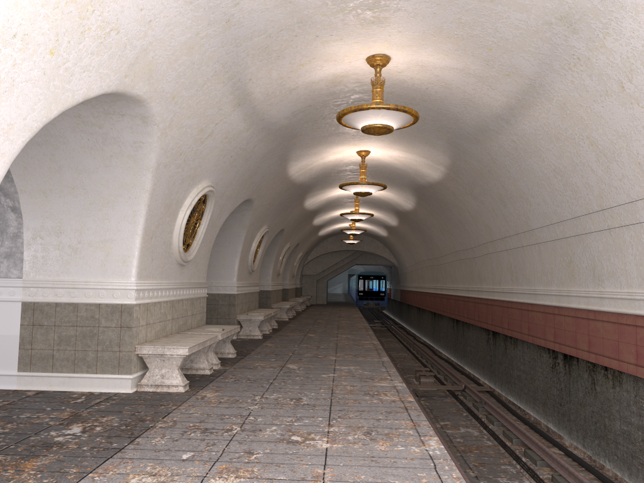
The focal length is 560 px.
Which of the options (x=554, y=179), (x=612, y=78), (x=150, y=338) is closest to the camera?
(x=612, y=78)

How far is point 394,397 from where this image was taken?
20.4 feet

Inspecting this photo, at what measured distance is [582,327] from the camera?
24.9 feet

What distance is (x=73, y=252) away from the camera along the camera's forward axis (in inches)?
248

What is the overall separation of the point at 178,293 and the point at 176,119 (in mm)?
2952

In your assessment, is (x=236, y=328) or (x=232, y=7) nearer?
(x=232, y=7)

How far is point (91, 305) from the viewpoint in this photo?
20.5 ft

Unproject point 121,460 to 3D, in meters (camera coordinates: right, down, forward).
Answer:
(-1.38, 1.51, 3.85)

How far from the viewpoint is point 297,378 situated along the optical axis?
7.25 metres

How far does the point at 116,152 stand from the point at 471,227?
28.8 ft

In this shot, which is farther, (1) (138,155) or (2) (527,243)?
(2) (527,243)

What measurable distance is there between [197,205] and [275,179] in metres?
3.55

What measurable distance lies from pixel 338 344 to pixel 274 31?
7276 millimetres

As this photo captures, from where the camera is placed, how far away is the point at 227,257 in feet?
40.2

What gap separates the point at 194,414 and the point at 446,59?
4819 mm

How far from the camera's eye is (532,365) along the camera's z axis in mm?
9813

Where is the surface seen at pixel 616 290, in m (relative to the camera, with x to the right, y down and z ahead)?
(3.48, 0.58, 6.59)

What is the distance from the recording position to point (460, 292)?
1531cm

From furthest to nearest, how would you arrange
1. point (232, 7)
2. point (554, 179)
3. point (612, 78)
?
point (554, 179)
point (612, 78)
point (232, 7)

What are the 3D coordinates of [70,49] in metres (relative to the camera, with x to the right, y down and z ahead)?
(-1.68, -1.29, 3.73)

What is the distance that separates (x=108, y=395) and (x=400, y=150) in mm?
7380

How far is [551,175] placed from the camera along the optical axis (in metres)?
7.52
